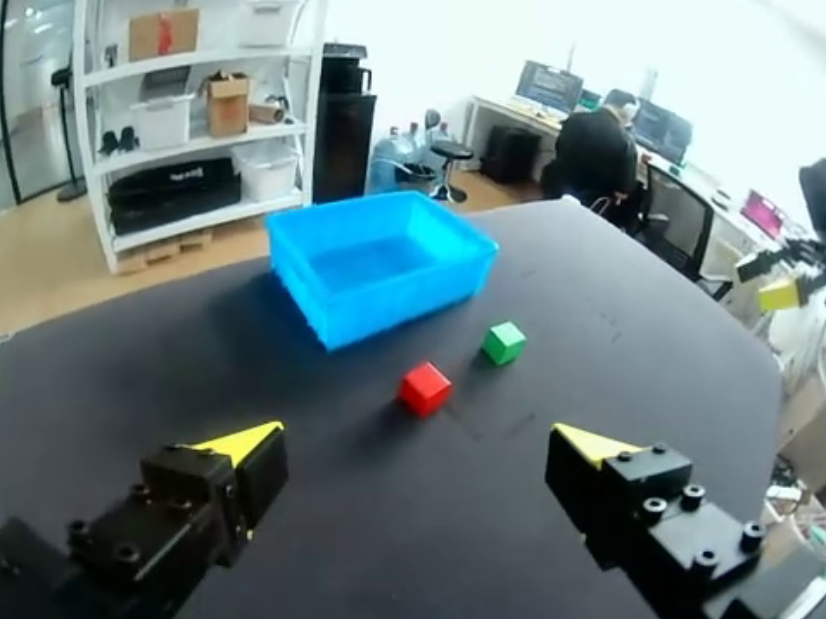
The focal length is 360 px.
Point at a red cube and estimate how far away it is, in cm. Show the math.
Position in the image: (424, 391)
Edge pixels: (408, 405), (440, 373)
Size in pixels = √((440 - 408)² + (405 - 373)²) = 45 px
True size ≈ 3.9 cm
Depth = focal length · true size / size in pixels = 360 · 3.9 / 45 = 31.2 cm
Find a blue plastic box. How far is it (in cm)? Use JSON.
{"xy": [370, 263], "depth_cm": 46.4}
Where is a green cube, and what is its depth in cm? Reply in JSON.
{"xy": [505, 341], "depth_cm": 36.1}
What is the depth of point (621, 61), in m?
2.446
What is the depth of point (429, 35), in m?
2.034
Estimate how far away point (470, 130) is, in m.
2.681
